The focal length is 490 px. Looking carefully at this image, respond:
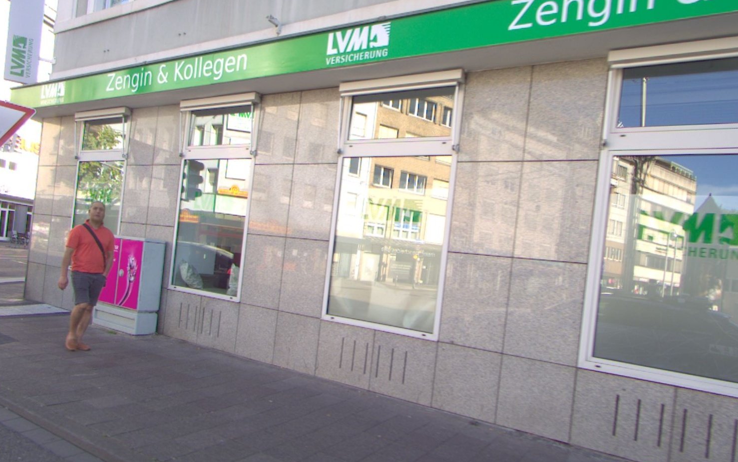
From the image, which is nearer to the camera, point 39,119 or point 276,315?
point 276,315

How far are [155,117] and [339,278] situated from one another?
405cm

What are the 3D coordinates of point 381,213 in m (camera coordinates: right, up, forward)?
(0.14, 0.17, 5.34)

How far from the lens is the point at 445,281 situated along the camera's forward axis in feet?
15.9

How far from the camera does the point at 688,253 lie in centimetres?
384

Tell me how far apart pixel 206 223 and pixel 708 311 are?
6468 mm

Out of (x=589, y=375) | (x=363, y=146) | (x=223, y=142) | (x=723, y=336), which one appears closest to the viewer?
(x=723, y=336)

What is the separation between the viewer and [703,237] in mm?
3781

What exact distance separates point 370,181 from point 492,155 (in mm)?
1919

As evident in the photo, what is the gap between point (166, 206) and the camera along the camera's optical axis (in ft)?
24.1

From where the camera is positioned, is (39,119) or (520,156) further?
(39,119)

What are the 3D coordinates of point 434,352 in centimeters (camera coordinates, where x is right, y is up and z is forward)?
(65, -116, 481)

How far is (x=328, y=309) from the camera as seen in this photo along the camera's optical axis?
18.2ft

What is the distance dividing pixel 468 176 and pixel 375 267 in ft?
4.59

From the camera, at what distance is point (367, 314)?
547 cm

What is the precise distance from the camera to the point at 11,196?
118 feet

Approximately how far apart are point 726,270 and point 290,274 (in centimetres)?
431

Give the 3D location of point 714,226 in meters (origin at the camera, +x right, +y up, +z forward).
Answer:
(2.66, 0.03, 3.74)

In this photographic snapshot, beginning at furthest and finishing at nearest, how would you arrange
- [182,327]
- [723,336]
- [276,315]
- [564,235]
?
1. [182,327]
2. [276,315]
3. [564,235]
4. [723,336]

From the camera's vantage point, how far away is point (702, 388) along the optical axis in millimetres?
3645

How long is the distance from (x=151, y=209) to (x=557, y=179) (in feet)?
19.2

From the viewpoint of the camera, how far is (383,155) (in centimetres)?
541

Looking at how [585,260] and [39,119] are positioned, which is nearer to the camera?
[585,260]
